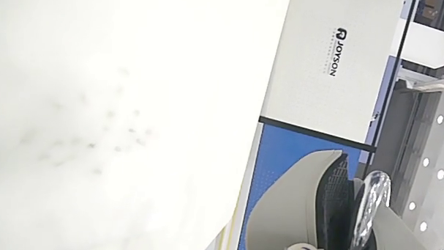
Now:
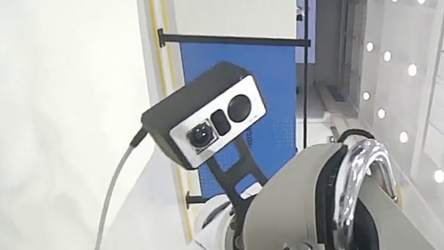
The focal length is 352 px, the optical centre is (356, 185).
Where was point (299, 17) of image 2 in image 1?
[371, 124]
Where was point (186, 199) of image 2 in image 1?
out of view
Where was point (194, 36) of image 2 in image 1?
[277, 121]
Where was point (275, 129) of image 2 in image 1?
hidden
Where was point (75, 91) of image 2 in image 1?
[204, 163]
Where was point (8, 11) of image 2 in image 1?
[192, 101]
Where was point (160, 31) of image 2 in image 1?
hidden
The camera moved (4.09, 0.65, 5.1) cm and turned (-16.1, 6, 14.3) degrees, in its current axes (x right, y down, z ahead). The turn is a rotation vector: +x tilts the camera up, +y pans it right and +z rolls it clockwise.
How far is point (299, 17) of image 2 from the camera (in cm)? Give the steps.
Same point in image 1: (371, 124)
Lens distortion: small
Corrected for the turn = (371, 124) rotated by (16.1, -6, -14.3) degrees = (304, 17)
Disparity in x = 304 - 299 = 5 px, too small to triangulate
Depth by eye: about 258.8 cm
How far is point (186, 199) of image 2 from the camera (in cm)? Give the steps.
Same point in image 1: out of view, so can't triangulate
Depth by eye: about 315.3 cm
